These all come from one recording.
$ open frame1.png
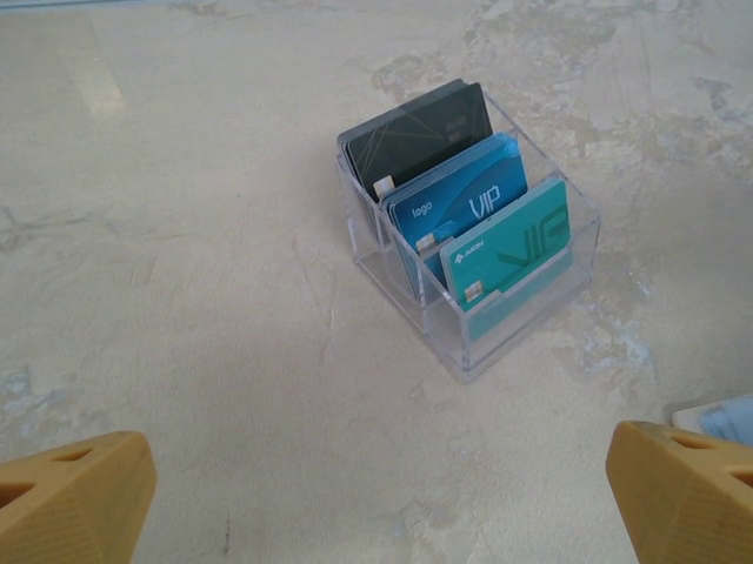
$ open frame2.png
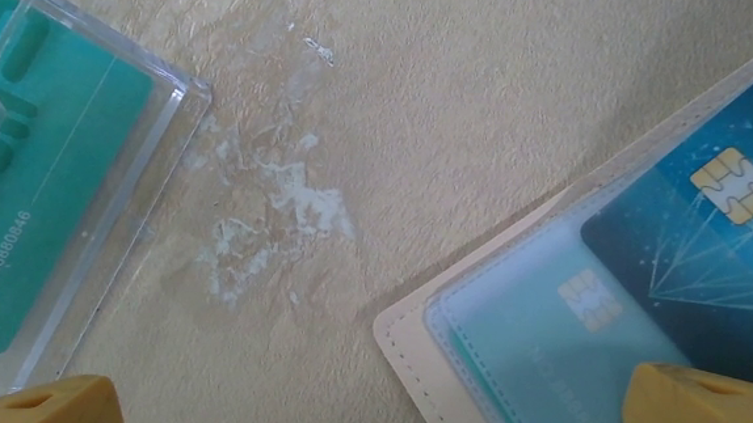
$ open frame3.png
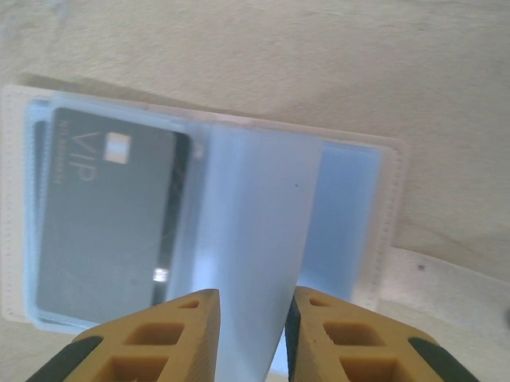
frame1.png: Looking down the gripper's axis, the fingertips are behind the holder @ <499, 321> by 13.7 centimeters.
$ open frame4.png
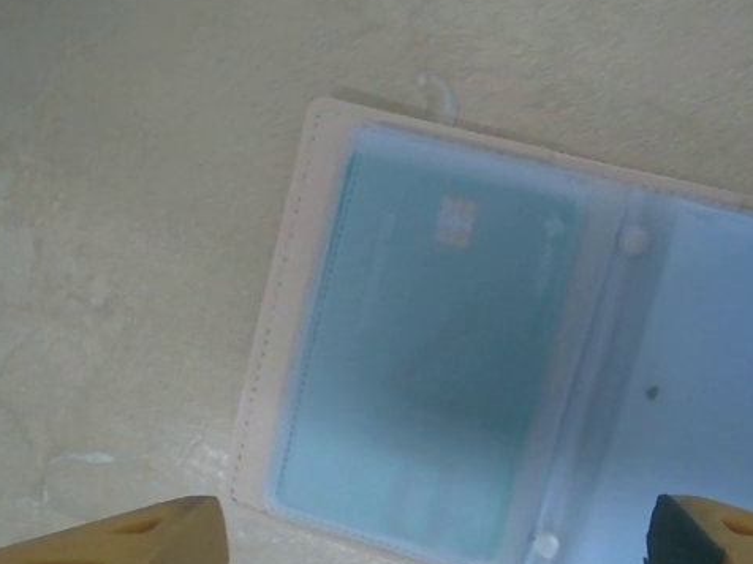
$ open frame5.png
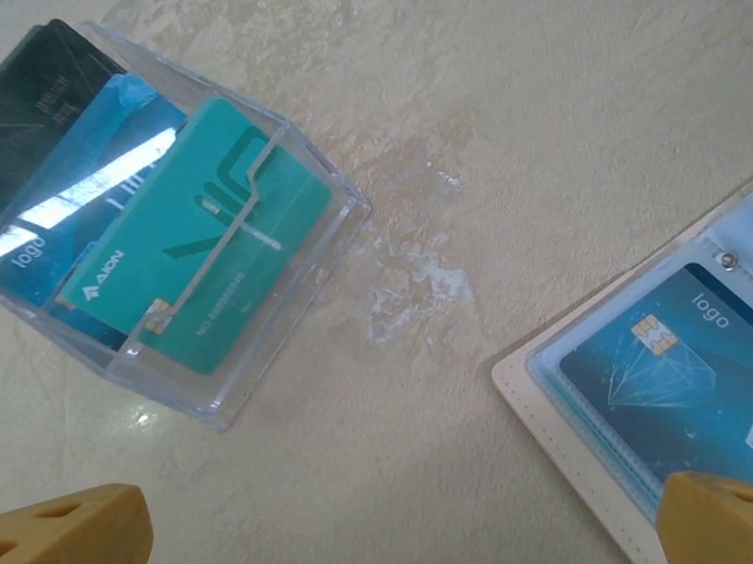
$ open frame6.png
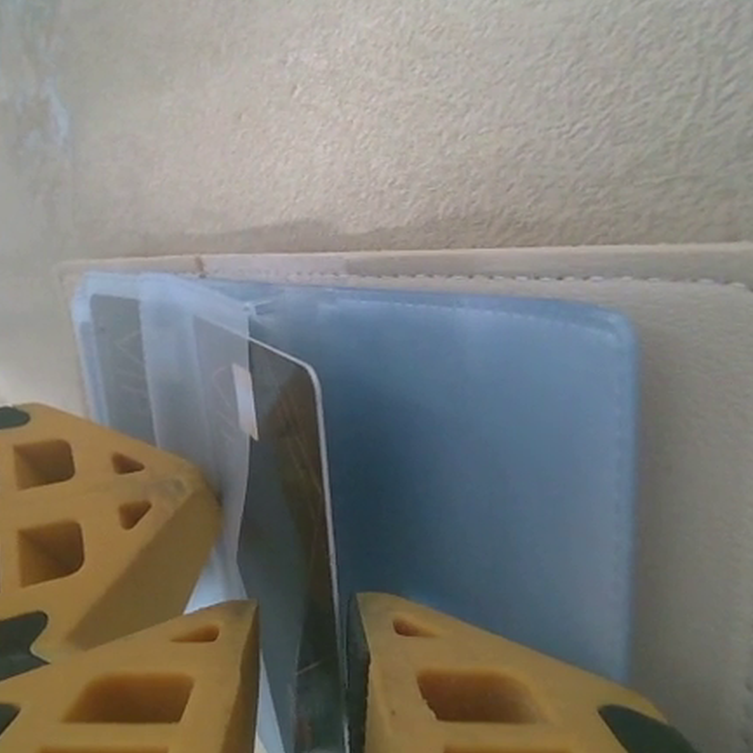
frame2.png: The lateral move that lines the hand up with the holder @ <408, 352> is 0.9 centimeters to the right.
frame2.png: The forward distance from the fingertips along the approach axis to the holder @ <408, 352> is 2.0 centimeters.
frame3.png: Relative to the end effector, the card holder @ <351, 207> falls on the right.
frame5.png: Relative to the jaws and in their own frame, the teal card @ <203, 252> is 6.9 centimeters to the left, 1.1 centimeters up and 10.3 centimeters forward.
